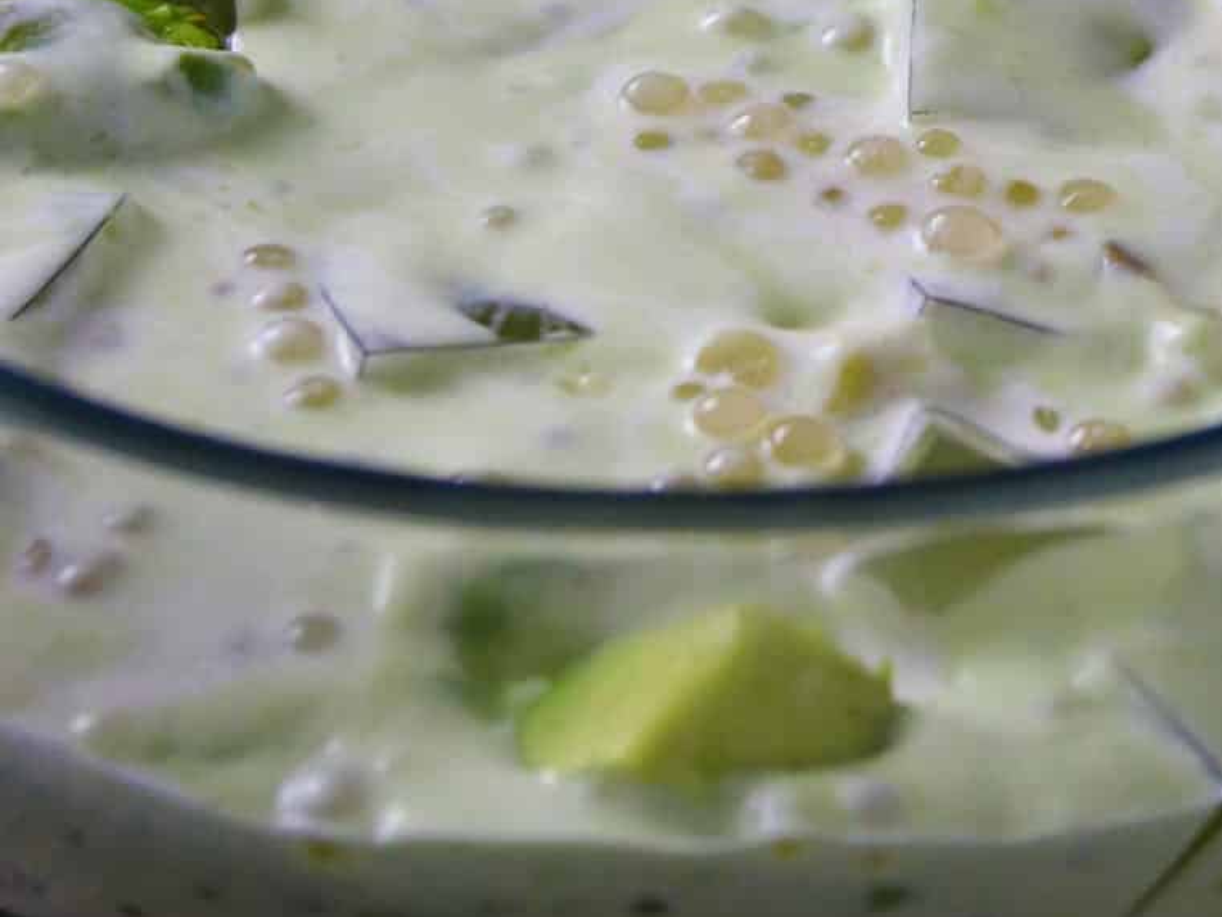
Seen from the camera, the avocado chunk seen at <710, 702> lies at a depth of 52 cm.
The overall length of the avocado chunk seen at <710, 702> works out to 4 cm.
